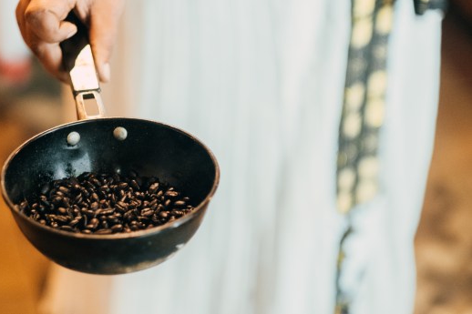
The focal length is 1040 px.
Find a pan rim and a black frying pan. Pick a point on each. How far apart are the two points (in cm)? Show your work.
Pan rim: at (112, 235), depth ≈ 79.0 cm
Black frying pan: at (109, 156), depth ≈ 93.1 cm
Offset across the image ≈ 5.9 cm
Depth offset = 93.1 − 79.0 = 14.1 cm
Straight-line distance = √(offset across the image² + depth offset²) = √(5.9² + 14.1²) = 15.3 cm
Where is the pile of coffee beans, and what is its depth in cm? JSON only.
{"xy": [105, 204], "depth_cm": 86.7}
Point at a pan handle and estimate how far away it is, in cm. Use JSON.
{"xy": [82, 72], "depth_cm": 91.8}
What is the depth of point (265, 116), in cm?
106.1
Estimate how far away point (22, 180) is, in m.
0.872
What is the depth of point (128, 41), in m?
1.114
